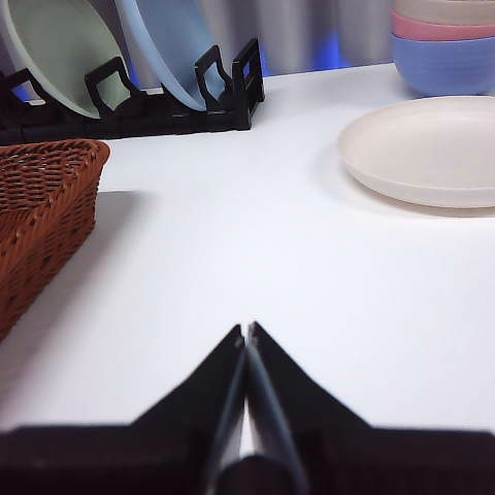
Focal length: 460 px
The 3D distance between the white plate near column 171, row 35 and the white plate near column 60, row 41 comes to 5.8 in.
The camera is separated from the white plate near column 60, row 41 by 24.0 in.
